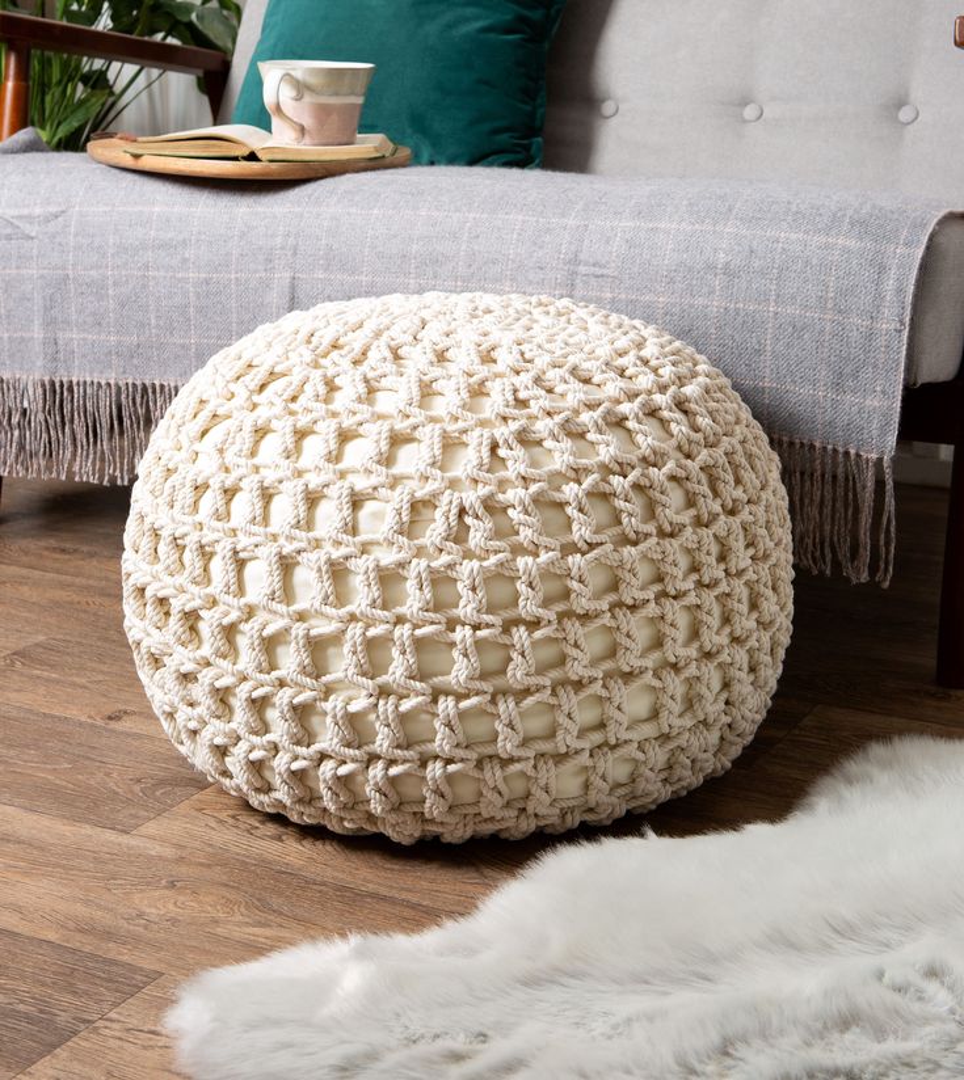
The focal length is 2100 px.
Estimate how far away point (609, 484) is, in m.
1.599
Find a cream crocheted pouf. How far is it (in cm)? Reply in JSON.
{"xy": [459, 566], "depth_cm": 156.3}
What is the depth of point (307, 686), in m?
1.588
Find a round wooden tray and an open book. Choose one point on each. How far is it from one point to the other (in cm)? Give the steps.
Round wooden tray: pixel (236, 168), depth ≈ 212.4 cm
Open book: pixel (253, 144), depth ≈ 215.5 cm
Gap in the image plane ≈ 3.3 cm
Depth gap = 215.5 - 212.4 = 3.1 cm
Straight-line distance = sqrt(gap in the image plane^2 + depth gap^2) = sqrt(3.3^2 + 3.1^2) = 4.5 cm
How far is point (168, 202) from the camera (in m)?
2.157
